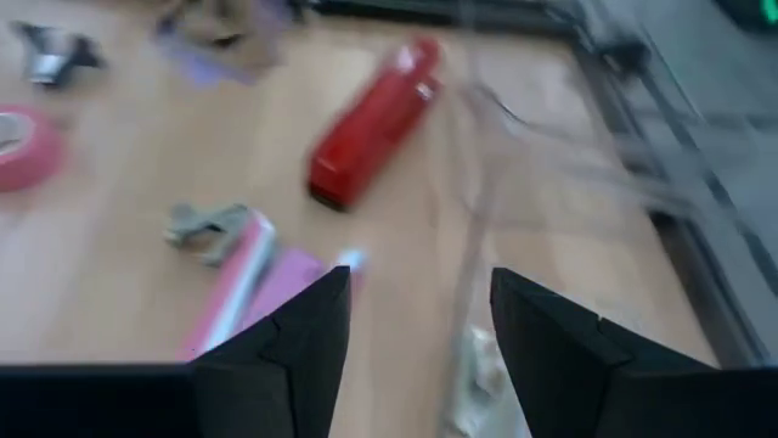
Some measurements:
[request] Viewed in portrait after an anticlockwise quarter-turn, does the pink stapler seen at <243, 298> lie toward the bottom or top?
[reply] bottom
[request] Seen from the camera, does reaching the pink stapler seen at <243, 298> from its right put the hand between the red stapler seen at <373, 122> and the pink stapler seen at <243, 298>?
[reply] yes
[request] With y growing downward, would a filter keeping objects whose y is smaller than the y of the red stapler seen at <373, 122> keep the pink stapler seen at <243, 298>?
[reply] no
